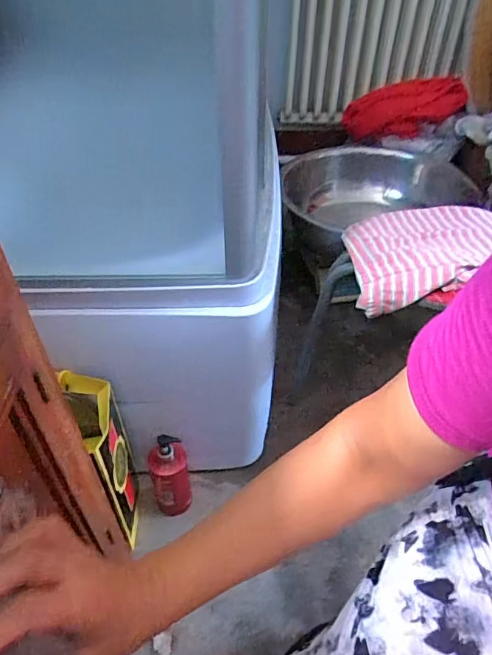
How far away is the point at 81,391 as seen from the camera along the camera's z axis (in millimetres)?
771

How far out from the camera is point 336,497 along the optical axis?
0.405 m

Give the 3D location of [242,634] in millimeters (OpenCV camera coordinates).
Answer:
(-5, 496, 759)

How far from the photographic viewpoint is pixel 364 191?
1.410m

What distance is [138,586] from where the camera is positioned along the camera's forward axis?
348 mm

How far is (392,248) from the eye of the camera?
77.7 cm

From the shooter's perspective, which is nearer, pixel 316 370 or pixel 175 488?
pixel 175 488

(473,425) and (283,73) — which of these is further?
(283,73)

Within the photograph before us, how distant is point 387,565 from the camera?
1.473 feet

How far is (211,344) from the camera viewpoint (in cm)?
77.8

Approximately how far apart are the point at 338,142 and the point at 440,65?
1.218 feet

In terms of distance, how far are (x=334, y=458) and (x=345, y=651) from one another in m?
0.153

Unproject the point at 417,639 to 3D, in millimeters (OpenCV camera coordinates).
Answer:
(135, 245, 373)

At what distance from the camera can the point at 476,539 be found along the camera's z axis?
0.434m

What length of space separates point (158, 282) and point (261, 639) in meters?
0.586

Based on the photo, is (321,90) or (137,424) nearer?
(137,424)

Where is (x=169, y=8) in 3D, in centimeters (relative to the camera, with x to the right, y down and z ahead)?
(-8.6, -35.2, 56.8)

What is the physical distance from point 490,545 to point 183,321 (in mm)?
483

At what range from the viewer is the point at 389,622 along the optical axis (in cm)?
38.9

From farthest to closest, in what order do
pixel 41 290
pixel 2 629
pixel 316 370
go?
pixel 316 370
pixel 41 290
pixel 2 629

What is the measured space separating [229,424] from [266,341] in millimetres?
213

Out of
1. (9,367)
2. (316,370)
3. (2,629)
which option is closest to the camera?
(2,629)

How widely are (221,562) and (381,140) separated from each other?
1331 millimetres
